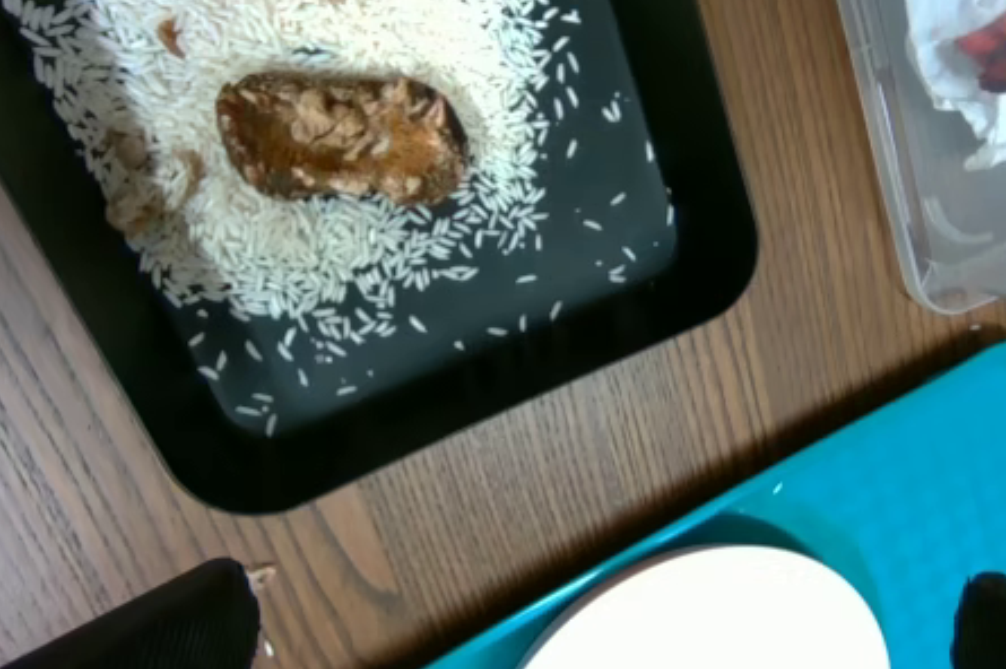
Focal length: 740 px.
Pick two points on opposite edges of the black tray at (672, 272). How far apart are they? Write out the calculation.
Real size: about 20.0 cm
Edge pixels: (25, 222), (753, 222)
Size in pixels = 753 - 25 = 728 px
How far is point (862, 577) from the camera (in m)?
0.337
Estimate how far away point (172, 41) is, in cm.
20.4
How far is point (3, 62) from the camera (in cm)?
19.1
